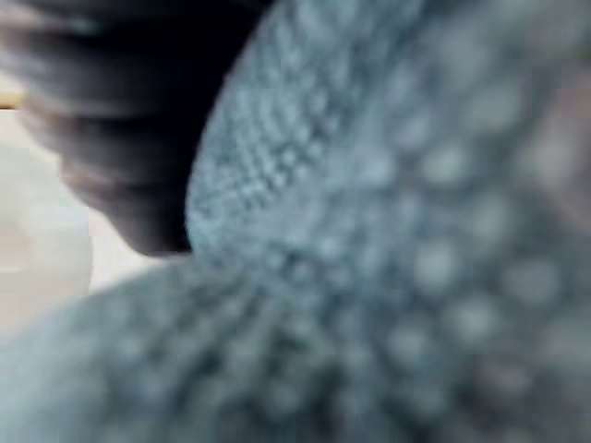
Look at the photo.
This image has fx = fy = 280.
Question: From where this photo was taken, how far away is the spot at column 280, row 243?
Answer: 5.8 centimetres

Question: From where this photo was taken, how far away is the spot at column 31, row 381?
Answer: 5.4 centimetres

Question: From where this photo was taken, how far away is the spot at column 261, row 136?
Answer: 6.9 centimetres

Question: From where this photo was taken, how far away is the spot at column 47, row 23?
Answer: 7.8 centimetres

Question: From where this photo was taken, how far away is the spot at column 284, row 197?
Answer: 8.0 centimetres

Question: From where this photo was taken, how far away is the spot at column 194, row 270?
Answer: 7.5 centimetres

